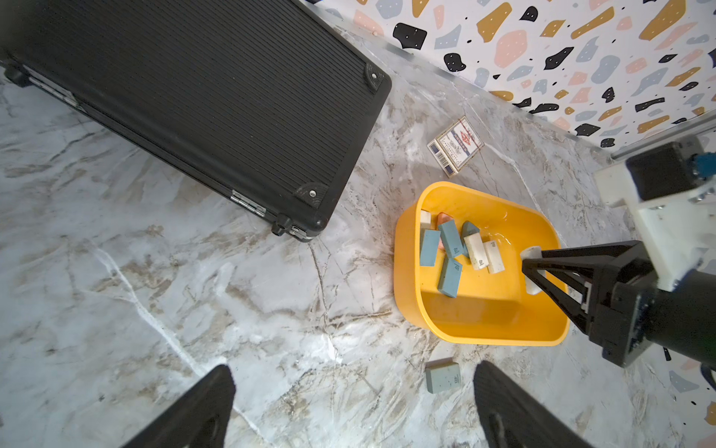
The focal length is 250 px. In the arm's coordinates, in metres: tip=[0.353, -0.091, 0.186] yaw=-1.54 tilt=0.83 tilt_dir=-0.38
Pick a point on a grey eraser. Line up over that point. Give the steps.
Grey eraser: pixel (442, 376)
Spot straight below the gripper: (283, 335)
Error right in the image ≈ 0.186 m
Error up in the image ≈ -0.049 m
Image right, in the arm's axes = (cos(yaw), sin(yaw)) = (cos(-1.54), sin(-1.54)) = (0.031, -1.000)
Image up, in the arm's axes = (-sin(yaw), cos(yaw)) = (1.000, 0.031)
Move = error right × image right + error up × image up = 0.186 × (0.031, -1.000) + (-0.049) × (1.000, 0.031) = (-0.043, -0.188) m
Goal = tip + move = (0.353, -0.091) + (-0.043, -0.188) = (0.310, -0.279) m
Length of the move = √((-0.043)² + (-0.188)²) = 0.193 m
Lined up before moving (within 0.02 m)? 0.193 ≥ 0.02, so no
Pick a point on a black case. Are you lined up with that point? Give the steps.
Black case: pixel (193, 96)
Spot straight below the gripper: (283, 335)
Error right in the image ≈ -0.095 m
Error up in the image ≈ 0.180 m
Image right, in the arm's axes = (cos(yaw), sin(yaw)) = (cos(-1.54), sin(-1.54)) = (0.031, -1.000)
Image up, in the arm's axes = (-sin(yaw), cos(yaw)) = (1.000, 0.031)
Move = error right × image right + error up × image up = -0.095 × (0.031, -1.000) + 0.180 × (1.000, 0.031) = (0.177, 0.101) m
Goal = tip + move = (0.353, -0.091) + (0.177, 0.101) = (0.530, 0.010) m
Length of the move = √(0.177² + 0.101²) = 0.204 m
Lined up (within 0.02 m)? 0.204 ≥ 0.02, so no
